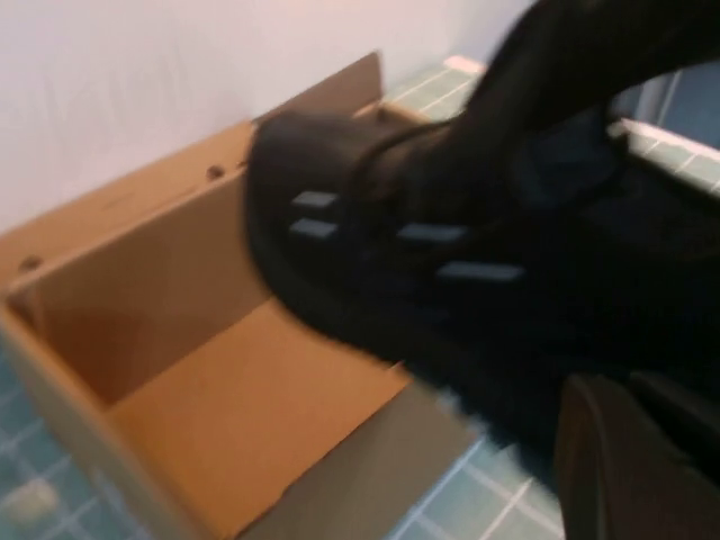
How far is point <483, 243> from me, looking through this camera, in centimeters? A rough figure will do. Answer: That's 22 centimeters.
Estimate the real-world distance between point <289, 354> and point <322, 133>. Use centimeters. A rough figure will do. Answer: My estimate is 27 centimeters.
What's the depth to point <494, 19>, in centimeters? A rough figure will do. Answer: About 96 centimeters from the camera.
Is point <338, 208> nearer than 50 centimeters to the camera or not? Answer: Yep
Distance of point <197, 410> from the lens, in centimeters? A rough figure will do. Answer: Its depth is about 48 centimeters.
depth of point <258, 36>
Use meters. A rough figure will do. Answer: Depth: 0.65 meters.
